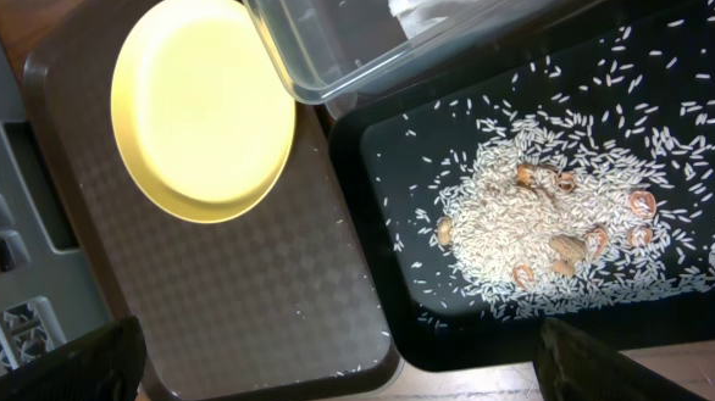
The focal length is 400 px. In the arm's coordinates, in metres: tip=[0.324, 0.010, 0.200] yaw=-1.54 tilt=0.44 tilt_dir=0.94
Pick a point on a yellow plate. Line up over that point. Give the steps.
Yellow plate: pixel (200, 100)
Going straight down, the gripper lands at: (437, 212)
Error right in the image: about -0.201 m
Error up in the image: about 0.085 m
Image right, in the arm's axes = (cos(yaw), sin(yaw)) = (cos(-1.54), sin(-1.54)) = (0.031, -1.000)
Image up, in the arm's axes = (-sin(yaw), cos(yaw)) = (1.000, 0.031)
Move = error right * image right + error up * image up = -0.201 * (0.031, -1.000) + 0.085 * (1.000, 0.031) = (0.079, 0.204) m
Goal = tip + move = (0.324, 0.010) + (0.079, 0.204) = (0.403, 0.214) m
Length of the move = sqrt(0.079^2 + 0.204^2) = 0.219 m
Already lined up (within 0.02 m)? 0.219 >= 0.02, so no
